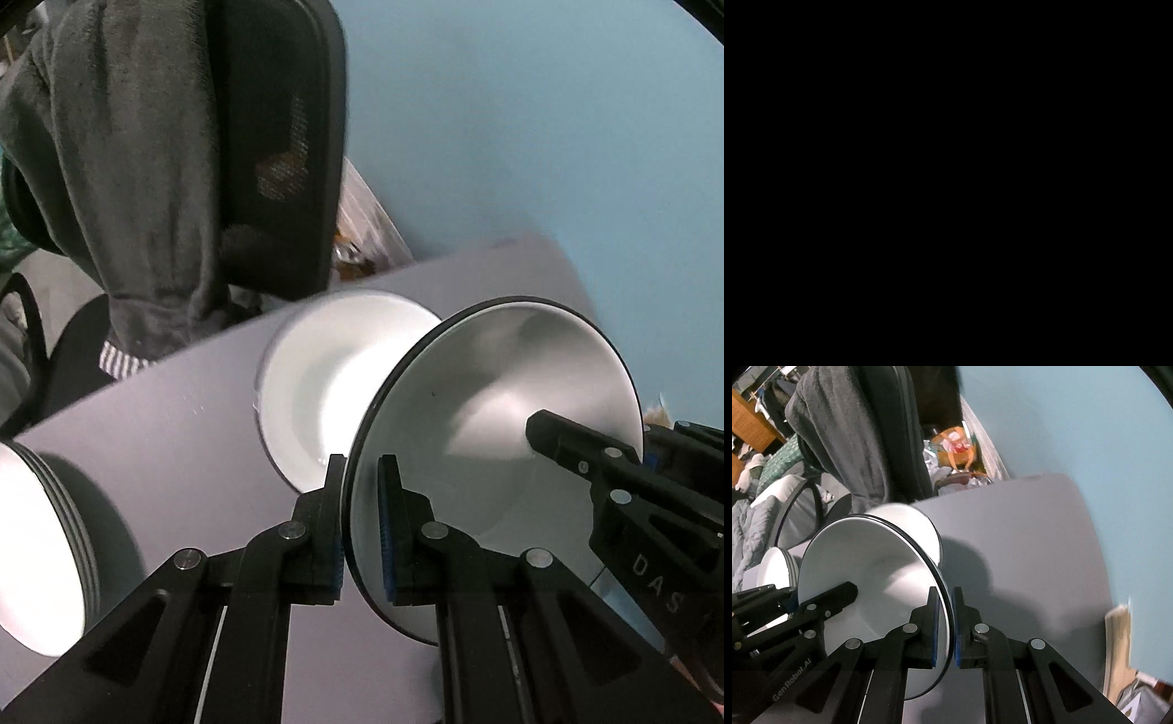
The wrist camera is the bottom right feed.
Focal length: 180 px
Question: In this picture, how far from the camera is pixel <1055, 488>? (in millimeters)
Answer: 239 mm.

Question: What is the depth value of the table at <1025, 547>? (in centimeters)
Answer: 22.6 cm.

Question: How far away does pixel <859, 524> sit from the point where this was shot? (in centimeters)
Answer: 9.7 cm.

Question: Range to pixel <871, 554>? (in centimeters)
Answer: 12.3 cm.

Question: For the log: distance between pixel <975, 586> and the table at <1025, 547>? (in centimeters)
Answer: 8.2 cm.

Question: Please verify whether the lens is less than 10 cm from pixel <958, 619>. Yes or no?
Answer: Yes.

